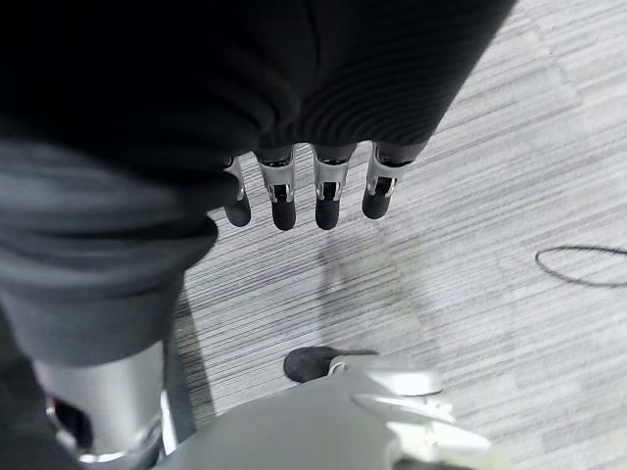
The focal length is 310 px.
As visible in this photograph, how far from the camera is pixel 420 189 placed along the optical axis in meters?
0.560

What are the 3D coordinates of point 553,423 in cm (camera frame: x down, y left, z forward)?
(28.8, -42.1, 50.9)

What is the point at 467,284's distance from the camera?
53.8 cm

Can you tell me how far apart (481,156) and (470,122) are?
0.064 metres

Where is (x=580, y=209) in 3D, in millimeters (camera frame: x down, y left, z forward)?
(-70, -483, 529)

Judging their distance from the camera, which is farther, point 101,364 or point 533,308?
point 533,308

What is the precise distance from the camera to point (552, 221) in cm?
53.3

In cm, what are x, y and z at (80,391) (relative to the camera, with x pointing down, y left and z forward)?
(2.9, 4.5, 6.3)

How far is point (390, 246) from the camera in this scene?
1.827 feet

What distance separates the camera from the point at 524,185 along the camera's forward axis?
0.544 m

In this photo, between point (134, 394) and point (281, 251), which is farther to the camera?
point (281, 251)

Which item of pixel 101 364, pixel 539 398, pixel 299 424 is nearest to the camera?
pixel 101 364

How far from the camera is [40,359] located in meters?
0.061

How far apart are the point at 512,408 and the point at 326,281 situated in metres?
0.374

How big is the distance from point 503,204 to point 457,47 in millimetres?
578

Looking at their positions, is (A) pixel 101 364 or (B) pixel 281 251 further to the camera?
(B) pixel 281 251

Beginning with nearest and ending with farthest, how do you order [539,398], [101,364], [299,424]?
[101,364] → [299,424] → [539,398]

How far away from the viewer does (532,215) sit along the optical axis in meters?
0.538

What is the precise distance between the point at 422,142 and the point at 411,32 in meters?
0.052

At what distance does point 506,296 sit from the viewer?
532mm

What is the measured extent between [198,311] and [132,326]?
55.1cm

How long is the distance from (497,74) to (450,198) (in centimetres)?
24.5

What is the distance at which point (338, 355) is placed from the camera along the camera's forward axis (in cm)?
51.9
